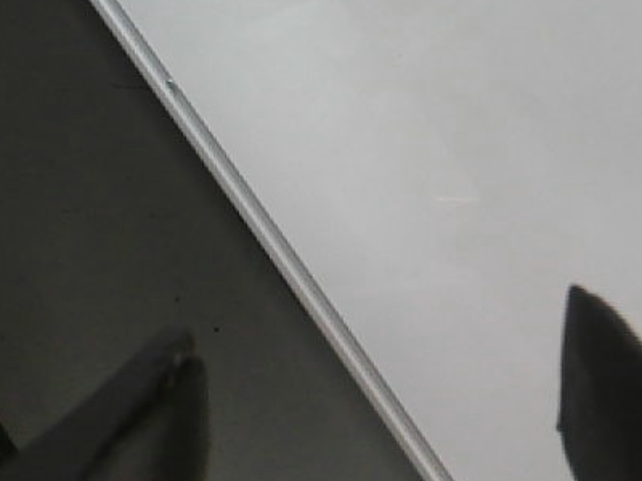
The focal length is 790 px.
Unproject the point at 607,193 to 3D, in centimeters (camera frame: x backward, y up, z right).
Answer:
(-35.5, 2.1, 13.1)

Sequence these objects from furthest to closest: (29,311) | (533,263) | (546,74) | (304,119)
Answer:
1. (29,311)
2. (304,119)
3. (533,263)
4. (546,74)

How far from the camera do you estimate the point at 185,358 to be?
104 mm

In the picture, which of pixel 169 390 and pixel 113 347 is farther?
pixel 113 347

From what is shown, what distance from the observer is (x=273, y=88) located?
441 mm

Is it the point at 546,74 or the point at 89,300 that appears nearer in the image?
the point at 546,74

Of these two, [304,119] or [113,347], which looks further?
[113,347]

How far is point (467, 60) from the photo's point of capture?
1.218 feet

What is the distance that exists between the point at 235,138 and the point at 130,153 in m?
0.734

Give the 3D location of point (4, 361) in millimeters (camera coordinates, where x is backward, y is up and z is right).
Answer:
(-1062, -151, -401)

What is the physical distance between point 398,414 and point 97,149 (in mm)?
816

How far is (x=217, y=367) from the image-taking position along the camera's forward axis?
1.116 meters

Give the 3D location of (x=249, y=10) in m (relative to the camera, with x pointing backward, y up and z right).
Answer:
(-0.432, 0.127, -0.040)

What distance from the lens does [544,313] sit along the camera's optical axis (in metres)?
0.392

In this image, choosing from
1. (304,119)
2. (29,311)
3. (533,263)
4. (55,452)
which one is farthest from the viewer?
(29,311)

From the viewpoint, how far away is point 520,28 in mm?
352

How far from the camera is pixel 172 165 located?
1.174m

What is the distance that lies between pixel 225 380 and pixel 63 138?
412mm

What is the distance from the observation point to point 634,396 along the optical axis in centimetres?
8.9

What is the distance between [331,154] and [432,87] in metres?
0.075

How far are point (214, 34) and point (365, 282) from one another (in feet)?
0.547

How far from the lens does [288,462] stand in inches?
43.54

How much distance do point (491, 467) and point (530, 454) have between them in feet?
0.083
